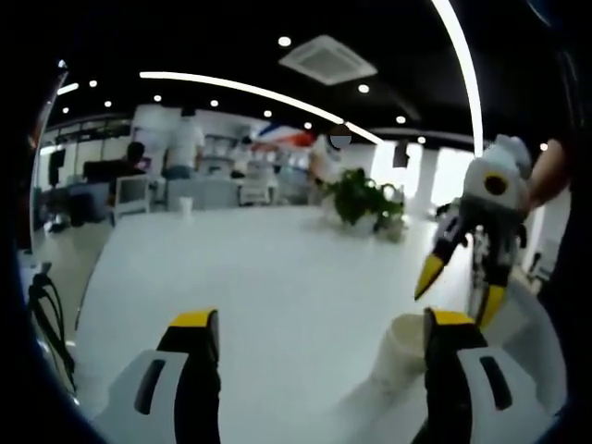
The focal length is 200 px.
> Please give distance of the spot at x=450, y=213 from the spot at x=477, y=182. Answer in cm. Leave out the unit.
5.5
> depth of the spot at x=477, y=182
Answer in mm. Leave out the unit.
146
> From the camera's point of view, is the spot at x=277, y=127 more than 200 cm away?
yes
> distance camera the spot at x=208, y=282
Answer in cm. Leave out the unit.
37.8
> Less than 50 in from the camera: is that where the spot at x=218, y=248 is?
yes
